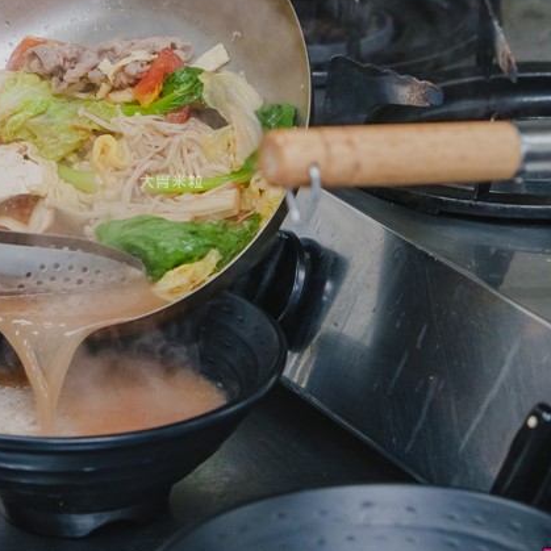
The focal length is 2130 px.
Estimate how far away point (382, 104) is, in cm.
114.4
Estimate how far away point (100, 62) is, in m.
1.164
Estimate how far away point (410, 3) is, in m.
1.322
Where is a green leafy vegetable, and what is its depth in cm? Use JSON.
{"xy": [175, 239], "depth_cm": 105.7}
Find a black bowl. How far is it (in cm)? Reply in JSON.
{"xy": [78, 463], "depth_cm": 97.3}
